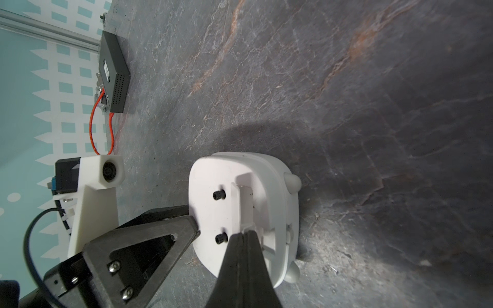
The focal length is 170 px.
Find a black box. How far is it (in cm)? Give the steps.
Position in the image: (113, 69)
Edges: (104, 31), (123, 108)
Size in the image = √((123 − 104)² + (108 − 31)²) = 79 px
Real size ≈ 18.4 cm
Depth = focal length × real size ÷ size in the image = 170 × 18.4 ÷ 79 = 39.6 cm
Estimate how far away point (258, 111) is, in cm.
14.8
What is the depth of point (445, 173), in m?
0.079
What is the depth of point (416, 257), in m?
0.087
